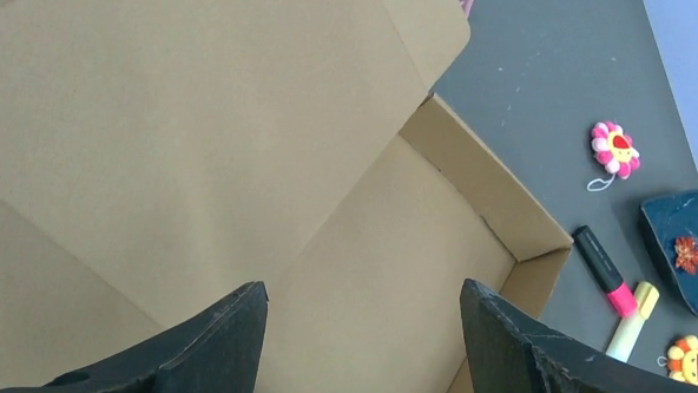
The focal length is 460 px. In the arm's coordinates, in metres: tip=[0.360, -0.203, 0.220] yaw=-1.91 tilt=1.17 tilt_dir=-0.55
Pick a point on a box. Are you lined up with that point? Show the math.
Box: at (206, 120)
Spot straight below the gripper: (236, 324)
Gap right in the picture ≈ -0.042 m
Gap up in the picture ≈ 0.099 m
Picture right, in the arm's axes = (cos(yaw), sin(yaw)) = (cos(-1.91), sin(-1.91)) = (-0.333, -0.943)
Picture up, in the arm's axes = (-sin(yaw), cos(yaw)) = (0.943, -0.333)
Move = gap right × picture right + gap up × picture up = -0.042 × (-0.333, -0.943) + 0.099 × (0.943, -0.333) = (0.107, 0.007) m
New position = tip + move = (0.360, -0.203) + (0.107, 0.007) = (0.467, -0.196) m
Distance to move = √(0.107² + 0.007²) = 0.107 m
Lined up (within 0.02 m)? 0.107 ≥ 0.02, so no
